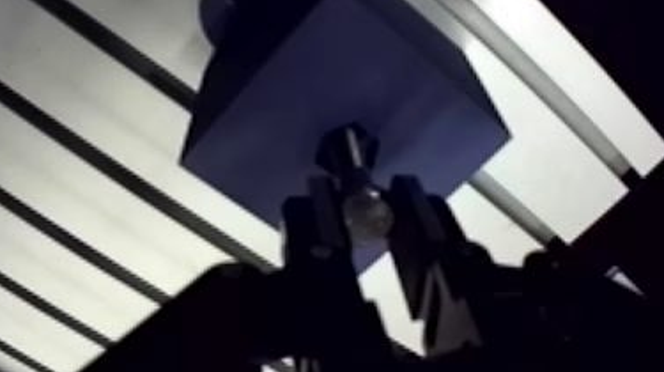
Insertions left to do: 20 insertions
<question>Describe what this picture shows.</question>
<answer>Dark gripper jaws hold or surround a small, shiny, rounded piece in front of a dark blue, angular block, with a bright surface crossed by dark stripes behind.</answer>
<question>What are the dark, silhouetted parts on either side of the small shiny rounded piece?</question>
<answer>They are the jaws of a gripper.</answer>
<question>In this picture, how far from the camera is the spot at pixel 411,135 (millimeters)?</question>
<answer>204 millimeters.</answer>
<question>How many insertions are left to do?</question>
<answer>There are 20 insertions left to do.</answer>
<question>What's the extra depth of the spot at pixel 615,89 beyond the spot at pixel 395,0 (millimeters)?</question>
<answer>Depth difference is 51 millimeters.</answer>
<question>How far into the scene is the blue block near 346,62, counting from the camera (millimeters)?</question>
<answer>191 millimeters.</answer>
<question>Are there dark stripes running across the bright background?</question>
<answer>Yes, dark stripes cross the bright background diagonally.</answer>
